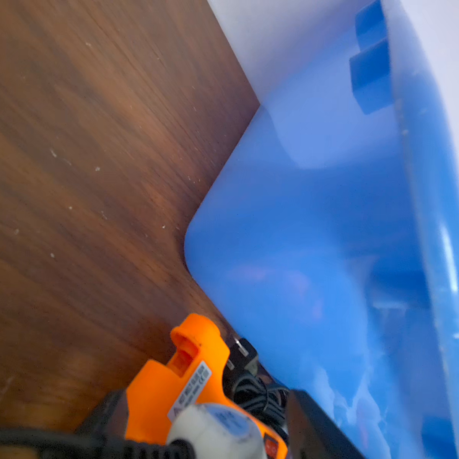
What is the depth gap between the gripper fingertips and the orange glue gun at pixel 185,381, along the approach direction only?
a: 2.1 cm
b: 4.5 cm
a
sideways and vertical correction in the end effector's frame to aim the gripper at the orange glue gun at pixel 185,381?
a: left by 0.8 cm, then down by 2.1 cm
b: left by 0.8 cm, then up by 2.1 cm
a
